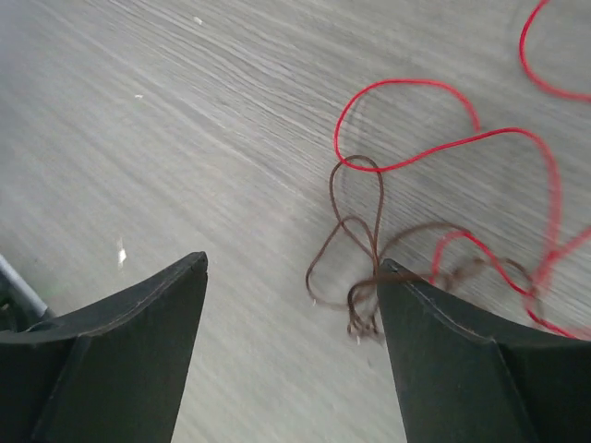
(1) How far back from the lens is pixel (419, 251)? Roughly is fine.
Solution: ~20 cm
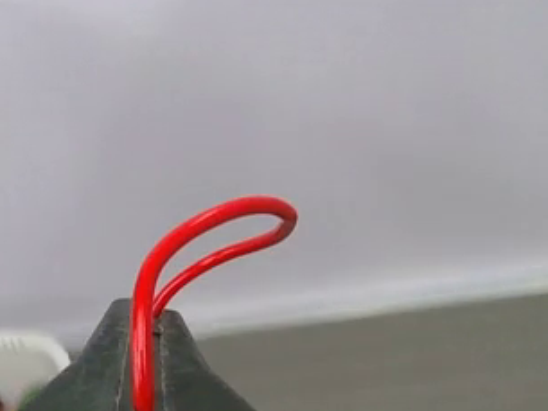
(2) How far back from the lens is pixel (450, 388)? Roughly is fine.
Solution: ~76 cm
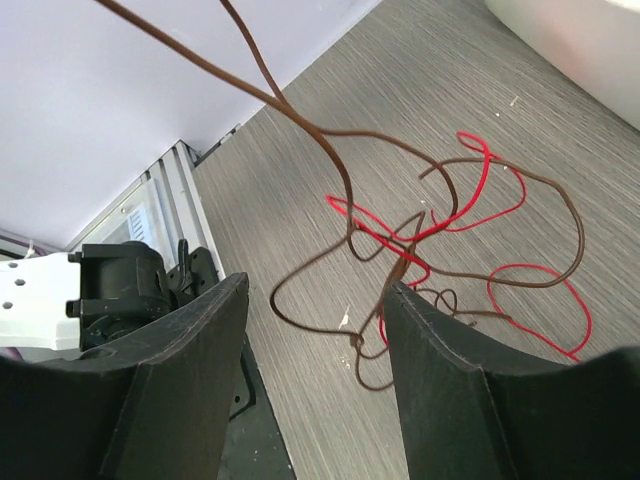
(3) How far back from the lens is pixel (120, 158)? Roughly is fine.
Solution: ~58 cm
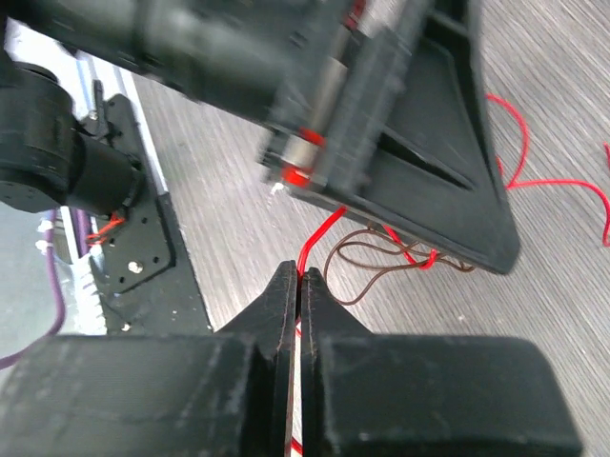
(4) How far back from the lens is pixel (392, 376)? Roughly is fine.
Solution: ~3 cm
